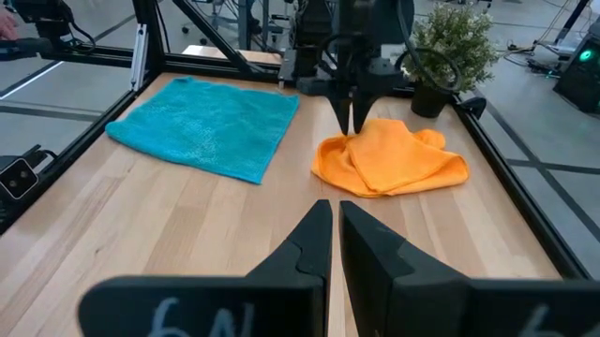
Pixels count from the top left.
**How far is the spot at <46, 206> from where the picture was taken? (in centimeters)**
40.8

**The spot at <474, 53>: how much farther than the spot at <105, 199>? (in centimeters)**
12.8

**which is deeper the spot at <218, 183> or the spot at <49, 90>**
spot at <49, 90>

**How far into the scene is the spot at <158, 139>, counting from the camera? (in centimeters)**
53.3

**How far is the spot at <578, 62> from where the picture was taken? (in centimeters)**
276.7

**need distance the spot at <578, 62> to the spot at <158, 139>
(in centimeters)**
370.1

